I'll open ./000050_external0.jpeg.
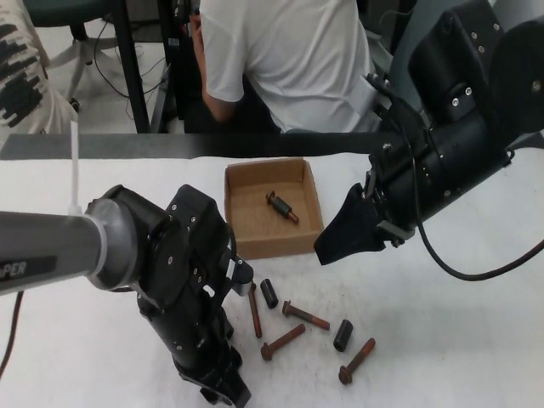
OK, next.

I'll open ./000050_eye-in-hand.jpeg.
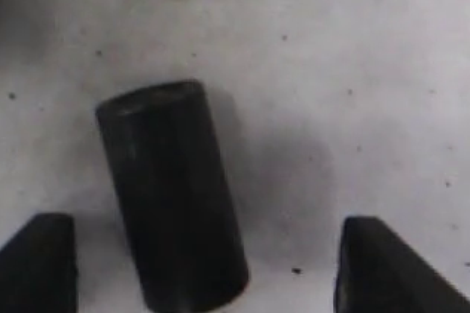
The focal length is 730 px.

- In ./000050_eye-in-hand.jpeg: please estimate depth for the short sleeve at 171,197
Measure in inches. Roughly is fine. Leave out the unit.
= 4
